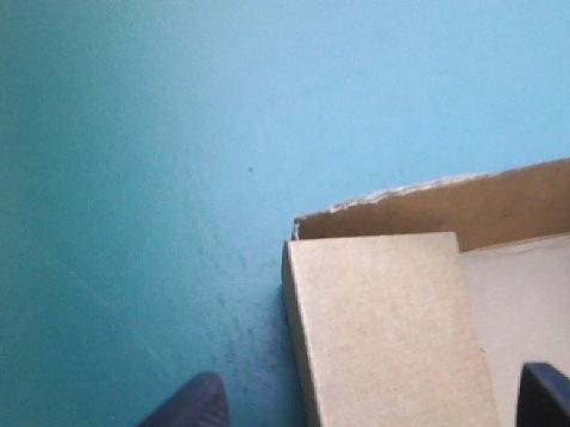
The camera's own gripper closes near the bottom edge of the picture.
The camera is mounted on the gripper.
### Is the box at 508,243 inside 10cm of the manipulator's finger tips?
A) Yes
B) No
B)

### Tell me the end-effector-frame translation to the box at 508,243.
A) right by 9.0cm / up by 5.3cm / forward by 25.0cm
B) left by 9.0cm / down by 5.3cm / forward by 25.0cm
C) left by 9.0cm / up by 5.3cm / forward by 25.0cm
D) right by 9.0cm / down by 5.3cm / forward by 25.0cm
D)

